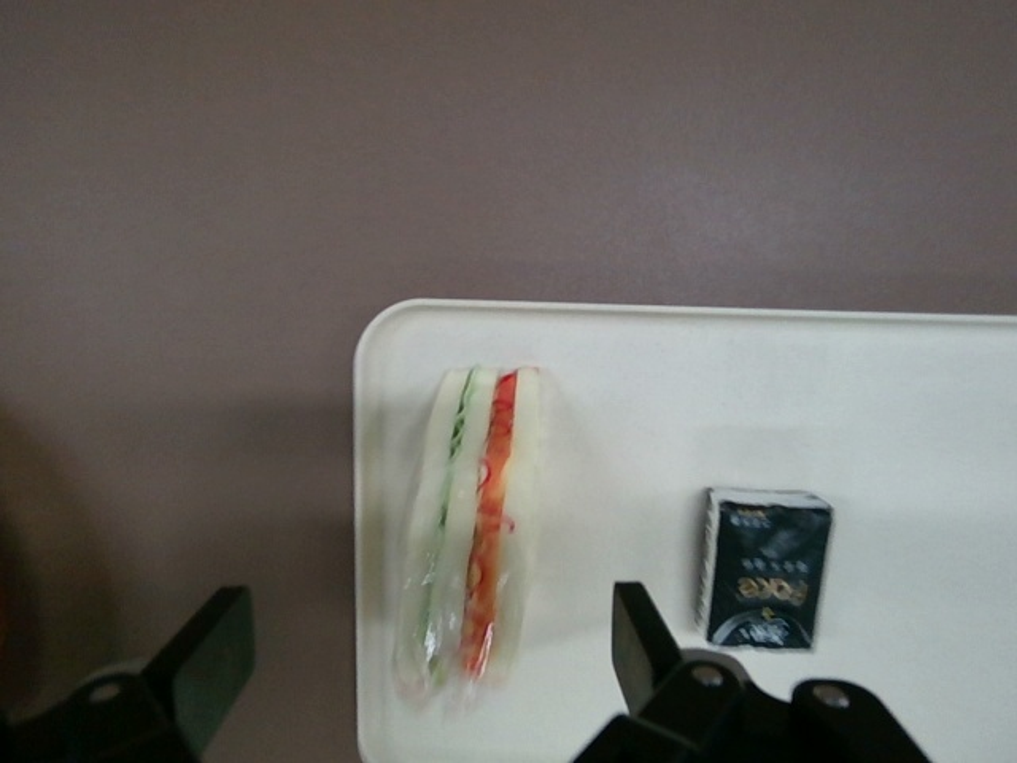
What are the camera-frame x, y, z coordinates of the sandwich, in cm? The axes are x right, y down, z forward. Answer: (-1.7, 5.9, 25.7)
